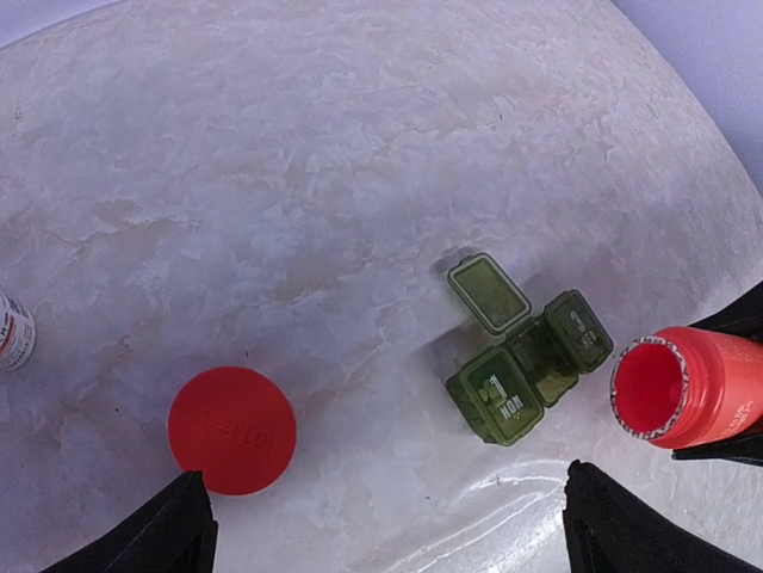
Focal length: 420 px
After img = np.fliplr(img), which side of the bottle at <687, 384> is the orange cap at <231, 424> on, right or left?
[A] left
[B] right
[B]
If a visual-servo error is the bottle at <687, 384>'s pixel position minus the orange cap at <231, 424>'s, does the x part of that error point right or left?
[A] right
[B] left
[A]
